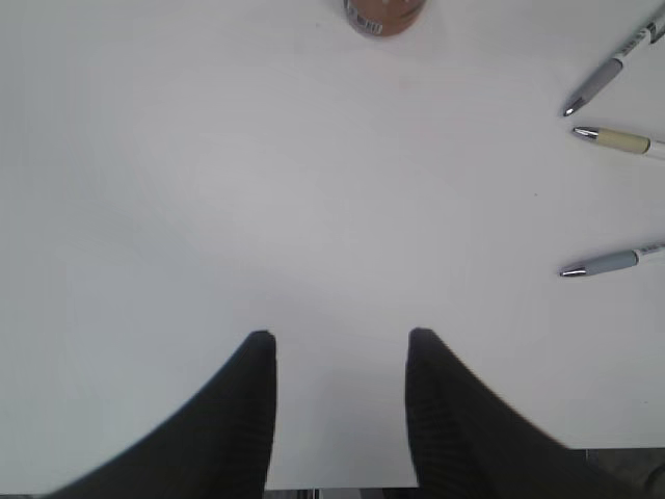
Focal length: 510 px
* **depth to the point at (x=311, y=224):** 0.36 m.
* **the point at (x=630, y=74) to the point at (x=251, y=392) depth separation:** 0.29 m.
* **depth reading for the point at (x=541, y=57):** 0.38 m.
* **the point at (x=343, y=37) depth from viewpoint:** 0.37 m.
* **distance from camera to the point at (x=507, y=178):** 0.37 m.
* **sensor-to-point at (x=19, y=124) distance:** 0.35 m.
